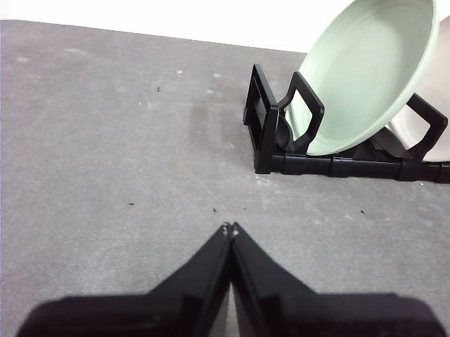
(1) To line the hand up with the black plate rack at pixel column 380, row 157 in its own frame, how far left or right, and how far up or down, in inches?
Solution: Shift 7.1 in to the right and 1.9 in down.
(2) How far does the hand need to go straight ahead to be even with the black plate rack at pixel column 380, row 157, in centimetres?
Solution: 24.8 cm or so.
